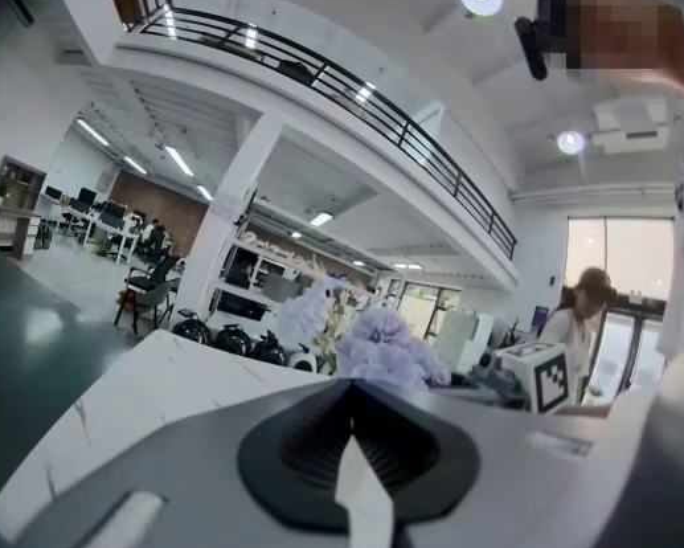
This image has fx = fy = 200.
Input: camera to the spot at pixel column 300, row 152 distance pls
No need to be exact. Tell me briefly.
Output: About 2.5 m from the camera.
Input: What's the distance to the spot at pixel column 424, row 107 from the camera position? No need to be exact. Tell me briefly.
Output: Somewhere near 3.5 m.
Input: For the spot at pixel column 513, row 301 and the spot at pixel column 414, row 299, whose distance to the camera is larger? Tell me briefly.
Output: The spot at pixel column 414, row 299.
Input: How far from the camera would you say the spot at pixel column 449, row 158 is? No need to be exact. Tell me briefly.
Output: Close to 2.8 m.
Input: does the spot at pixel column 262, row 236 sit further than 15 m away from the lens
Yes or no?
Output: No
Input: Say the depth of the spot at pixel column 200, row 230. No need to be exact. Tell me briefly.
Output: Around 1.4 m.
